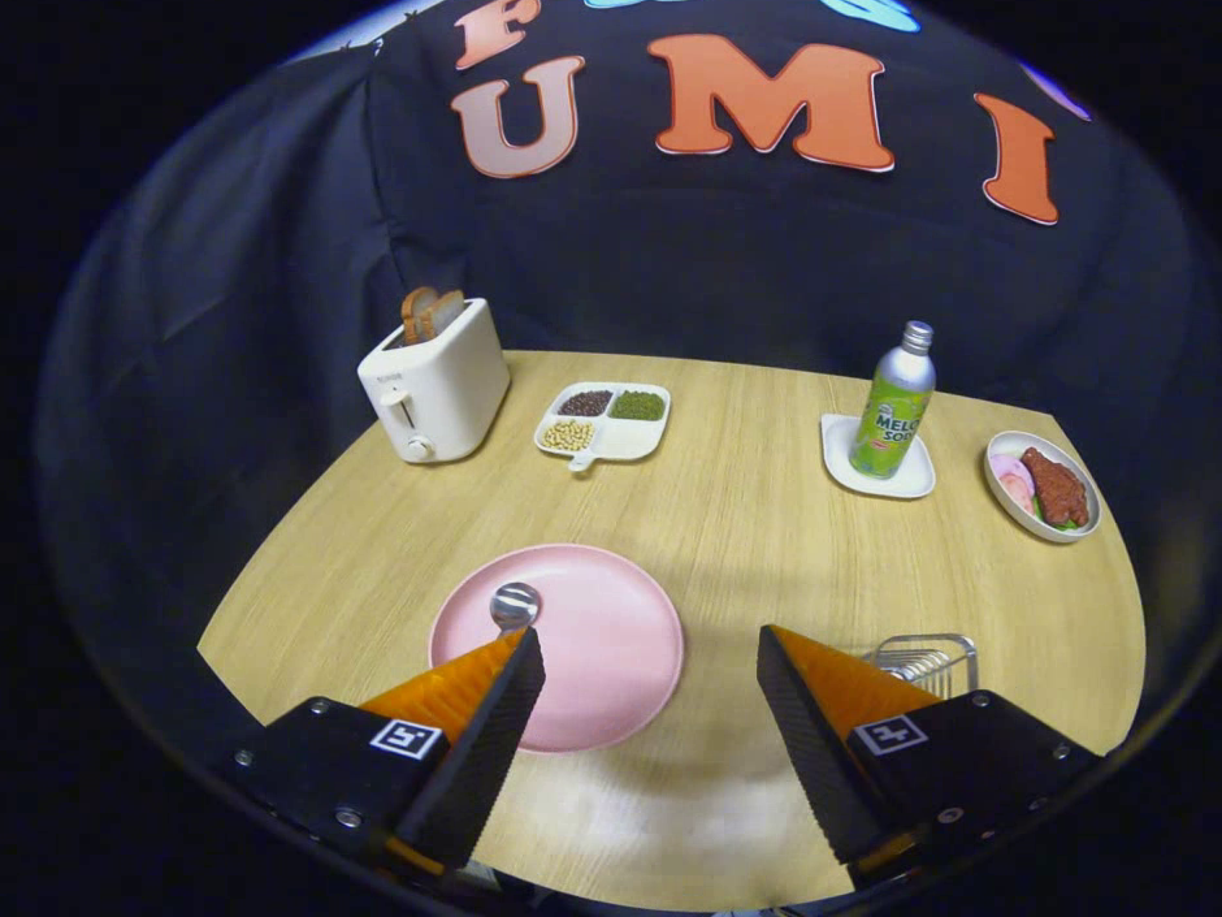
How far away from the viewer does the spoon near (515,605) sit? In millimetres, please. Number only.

320

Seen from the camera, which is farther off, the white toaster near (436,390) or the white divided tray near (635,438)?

white divided tray

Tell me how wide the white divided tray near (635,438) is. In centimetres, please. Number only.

16.0

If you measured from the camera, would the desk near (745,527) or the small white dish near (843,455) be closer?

desk

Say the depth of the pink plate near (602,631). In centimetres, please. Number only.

31.0

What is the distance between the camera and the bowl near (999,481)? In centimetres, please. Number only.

36.3

